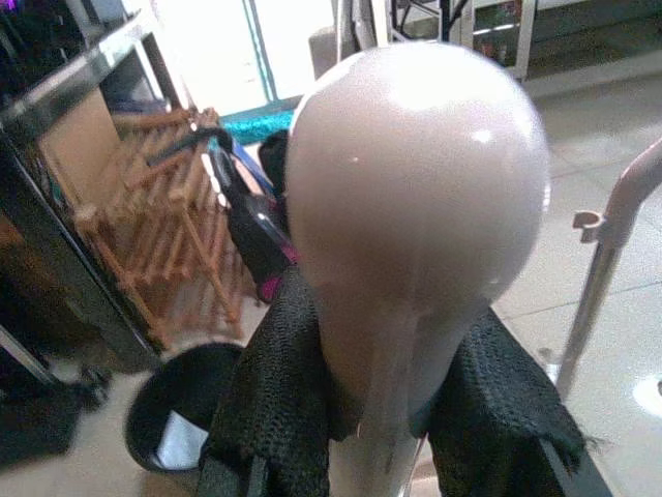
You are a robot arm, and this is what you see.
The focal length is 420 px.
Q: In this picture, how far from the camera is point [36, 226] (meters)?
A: The camera is 0.817 m from point [36, 226].
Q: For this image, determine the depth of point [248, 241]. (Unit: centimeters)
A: Its depth is about 110.6 cm.
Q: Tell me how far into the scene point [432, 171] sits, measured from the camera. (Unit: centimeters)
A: 5.5 cm.
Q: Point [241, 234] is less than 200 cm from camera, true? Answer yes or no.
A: yes
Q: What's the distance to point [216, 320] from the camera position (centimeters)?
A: About 120.6 cm from the camera.
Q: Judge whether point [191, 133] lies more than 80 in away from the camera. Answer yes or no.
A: no
